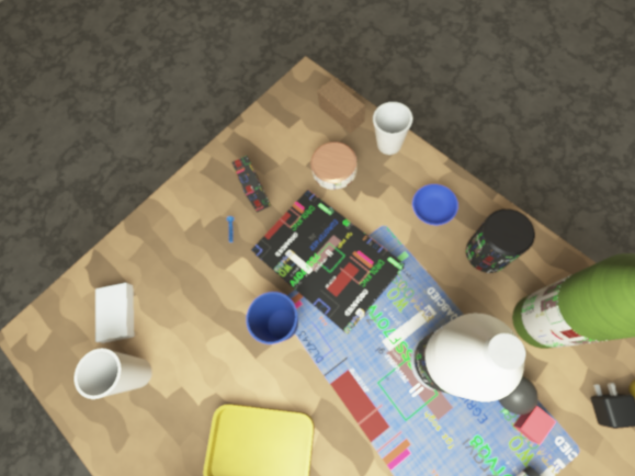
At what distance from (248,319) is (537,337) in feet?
1.409

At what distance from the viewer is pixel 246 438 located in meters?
0.607

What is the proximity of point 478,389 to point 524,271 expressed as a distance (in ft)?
1.150

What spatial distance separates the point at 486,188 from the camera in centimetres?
70.5

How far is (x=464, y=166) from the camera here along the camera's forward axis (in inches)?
54.96

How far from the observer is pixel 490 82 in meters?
1.500

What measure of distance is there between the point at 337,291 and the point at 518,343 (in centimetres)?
34.7

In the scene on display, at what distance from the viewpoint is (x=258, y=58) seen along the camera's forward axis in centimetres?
165.7

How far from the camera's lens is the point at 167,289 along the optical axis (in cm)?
70.7

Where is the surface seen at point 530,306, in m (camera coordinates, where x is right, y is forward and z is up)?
(0.313, 0.561, -0.101)

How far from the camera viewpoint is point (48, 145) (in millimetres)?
1621

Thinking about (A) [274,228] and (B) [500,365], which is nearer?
(B) [500,365]

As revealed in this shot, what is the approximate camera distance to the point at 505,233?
1.843ft

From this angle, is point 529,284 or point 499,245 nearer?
point 499,245

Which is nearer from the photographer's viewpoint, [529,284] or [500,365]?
[500,365]

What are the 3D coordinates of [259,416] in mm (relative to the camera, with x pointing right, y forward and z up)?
(-92, 616, -283)

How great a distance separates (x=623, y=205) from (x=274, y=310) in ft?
4.230
